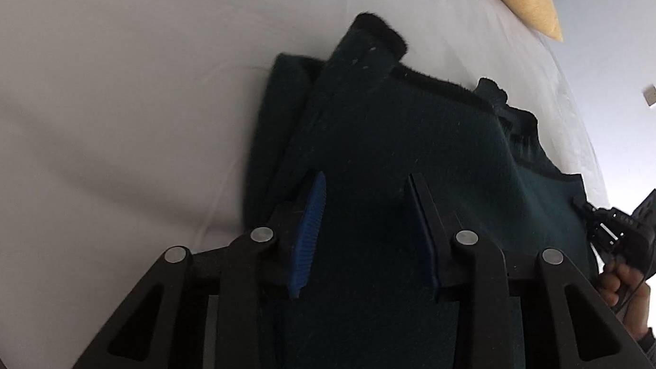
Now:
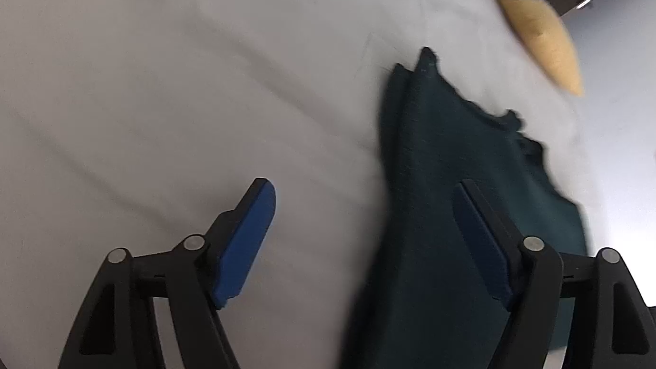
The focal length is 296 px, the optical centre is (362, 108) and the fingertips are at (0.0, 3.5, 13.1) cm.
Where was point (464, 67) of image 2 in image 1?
[415, 26]
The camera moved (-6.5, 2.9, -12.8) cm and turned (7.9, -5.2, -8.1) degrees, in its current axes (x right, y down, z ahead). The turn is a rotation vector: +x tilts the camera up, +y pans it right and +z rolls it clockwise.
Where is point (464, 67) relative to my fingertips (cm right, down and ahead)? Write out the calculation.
Same point in image 1: (415, 26)
Lens distortion: too large to triangulate
Depth: about 34.9 cm
Right of the camera: about 12.6 cm
Down from the camera: about -5.1 cm
Offset = (right, down, depth) - fingertips = (12.6, -5.1, 34.9) - (0.0, 3.5, 13.1) = (12.6, -8.6, 21.8) cm
Would the fingertips close on that exact spot? no
